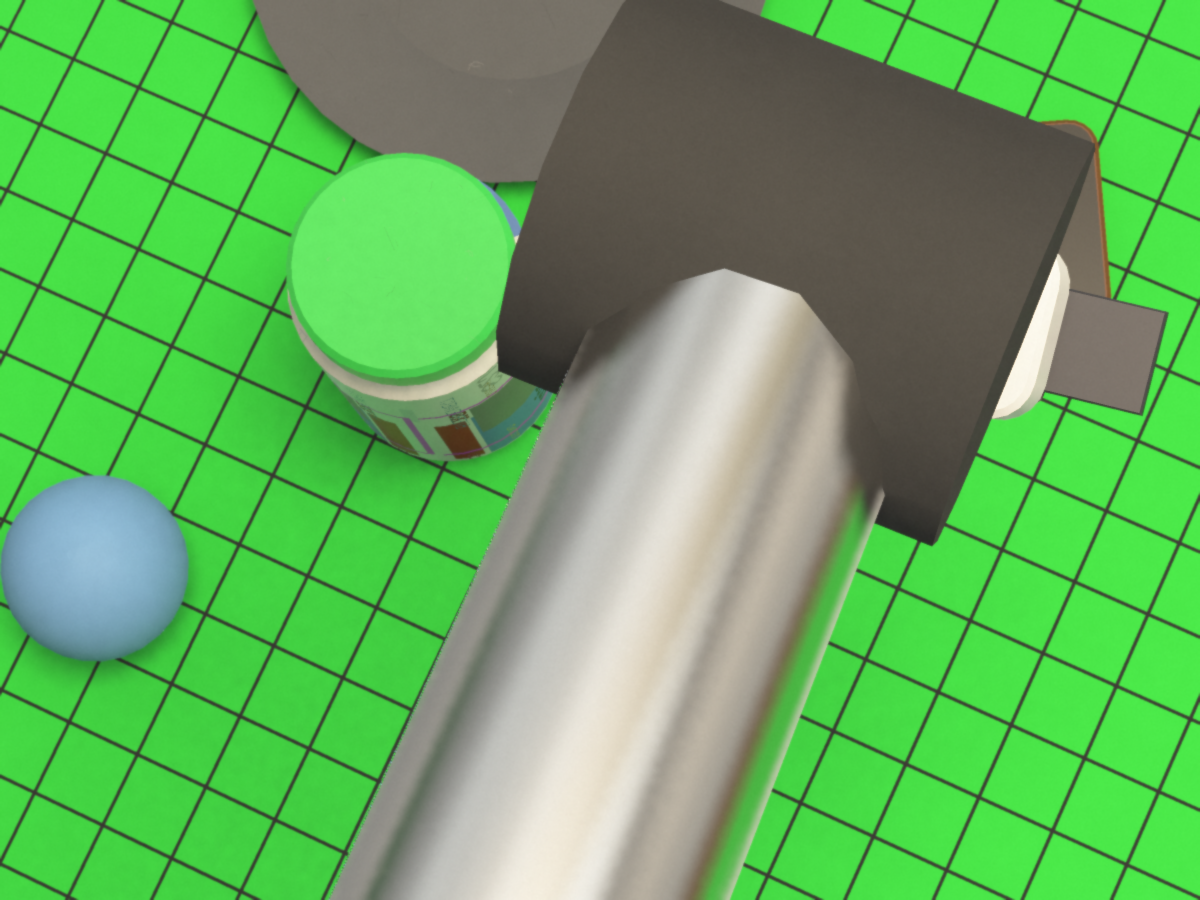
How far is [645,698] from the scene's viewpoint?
0.426 metres

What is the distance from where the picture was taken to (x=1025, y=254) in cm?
45.5

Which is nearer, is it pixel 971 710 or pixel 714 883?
pixel 714 883

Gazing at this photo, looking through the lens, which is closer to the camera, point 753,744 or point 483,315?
point 753,744

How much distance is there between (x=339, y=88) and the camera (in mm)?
1002

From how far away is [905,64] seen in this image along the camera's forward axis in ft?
3.290

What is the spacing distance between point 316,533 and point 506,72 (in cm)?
16.6

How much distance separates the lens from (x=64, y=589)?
934 mm

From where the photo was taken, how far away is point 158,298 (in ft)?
3.308

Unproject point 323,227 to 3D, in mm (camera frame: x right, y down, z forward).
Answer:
(-80, -65, 878)

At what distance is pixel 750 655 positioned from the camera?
43.7 centimetres

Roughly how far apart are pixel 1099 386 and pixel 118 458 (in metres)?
0.439

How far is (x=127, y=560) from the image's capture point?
93.7 cm

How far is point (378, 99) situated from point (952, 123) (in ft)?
1.812

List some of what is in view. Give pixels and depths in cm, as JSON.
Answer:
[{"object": "jar", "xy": [412, 304], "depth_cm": 87.2}]

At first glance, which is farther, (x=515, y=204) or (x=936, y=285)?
(x=515, y=204)

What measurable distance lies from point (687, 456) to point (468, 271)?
17.10 inches

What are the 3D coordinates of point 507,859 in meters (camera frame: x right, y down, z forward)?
(-0.013, 0.056, 0.413)
